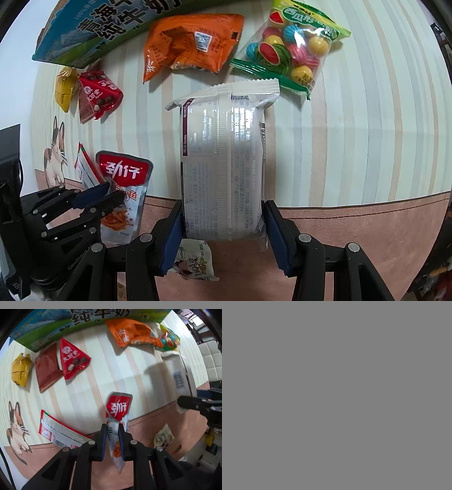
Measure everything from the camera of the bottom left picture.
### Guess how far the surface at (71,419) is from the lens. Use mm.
The depth is 154mm.

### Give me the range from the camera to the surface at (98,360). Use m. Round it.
Approximately 0.15m.

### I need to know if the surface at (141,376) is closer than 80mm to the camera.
No.

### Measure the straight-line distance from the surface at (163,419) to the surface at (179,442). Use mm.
approx 135mm

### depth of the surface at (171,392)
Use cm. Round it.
I'd say 17cm.

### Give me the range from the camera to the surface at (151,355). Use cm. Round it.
It's 16cm away.

